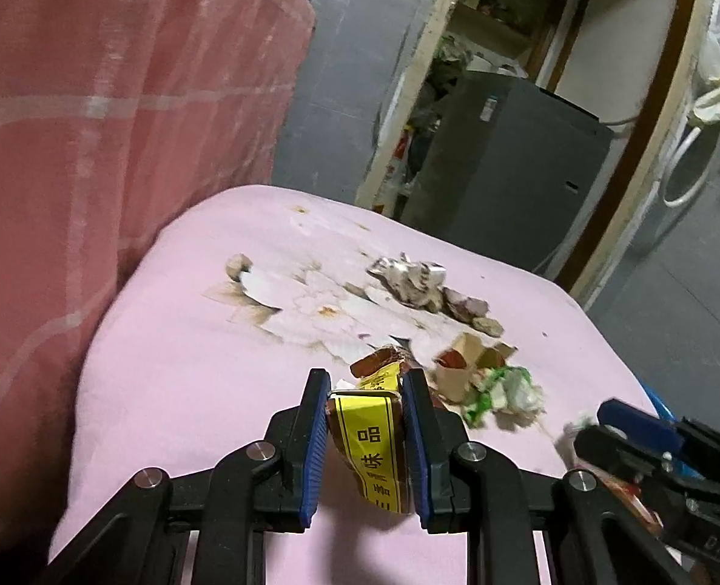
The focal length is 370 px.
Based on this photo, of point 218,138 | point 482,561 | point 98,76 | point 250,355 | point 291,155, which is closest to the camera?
point 482,561

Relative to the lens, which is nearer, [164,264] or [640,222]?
[164,264]

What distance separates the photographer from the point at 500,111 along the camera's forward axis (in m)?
1.031

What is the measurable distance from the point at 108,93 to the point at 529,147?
125.6cm

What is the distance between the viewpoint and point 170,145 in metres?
0.226

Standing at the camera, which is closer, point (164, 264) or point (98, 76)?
point (98, 76)

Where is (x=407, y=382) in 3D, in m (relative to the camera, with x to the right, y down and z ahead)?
(0.015, 0.028, 0.114)

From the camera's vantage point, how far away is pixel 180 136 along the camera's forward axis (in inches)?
9.40

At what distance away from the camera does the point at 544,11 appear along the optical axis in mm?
1477

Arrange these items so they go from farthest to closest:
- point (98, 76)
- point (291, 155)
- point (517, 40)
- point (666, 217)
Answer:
point (517, 40) > point (666, 217) > point (291, 155) > point (98, 76)

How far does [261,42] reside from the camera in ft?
1.009

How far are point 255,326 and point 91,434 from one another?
0.108m

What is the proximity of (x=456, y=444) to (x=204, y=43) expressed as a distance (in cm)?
26.2

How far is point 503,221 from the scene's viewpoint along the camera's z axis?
1.242 metres

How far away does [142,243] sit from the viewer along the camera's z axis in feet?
0.824

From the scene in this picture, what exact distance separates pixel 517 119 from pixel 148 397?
1238 millimetres

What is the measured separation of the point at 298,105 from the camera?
68.7cm

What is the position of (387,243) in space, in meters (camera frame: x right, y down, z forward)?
(0.027, -0.049, 0.371)

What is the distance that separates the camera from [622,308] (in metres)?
0.941

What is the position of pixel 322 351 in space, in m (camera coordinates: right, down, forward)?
(-0.021, 0.032, 0.202)

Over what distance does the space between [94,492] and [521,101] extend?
129.6 centimetres

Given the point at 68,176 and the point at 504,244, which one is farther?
the point at 504,244

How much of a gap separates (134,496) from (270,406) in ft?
0.339
